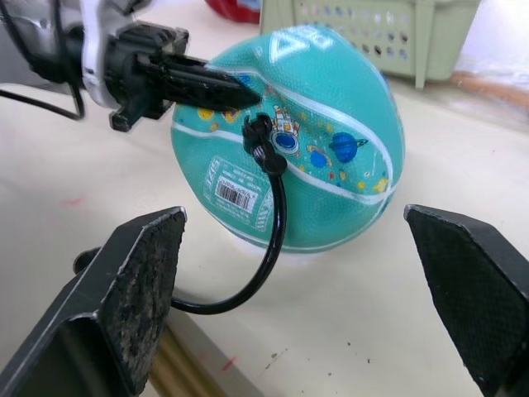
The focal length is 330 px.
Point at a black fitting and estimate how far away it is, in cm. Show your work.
Position in the image: (256, 130)
Endpoints: (252, 120), (273, 176)
Apparent size = √((273 - 252)² + (176 - 120)²) = 60 px
Physical size ≈ 3.8 cm
Depth = focal length × physical size / apparent size = 330 × 3.8 / 60 = 20.9 cm
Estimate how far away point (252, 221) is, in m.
0.22
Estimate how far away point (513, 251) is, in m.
0.07
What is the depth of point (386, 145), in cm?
19.7
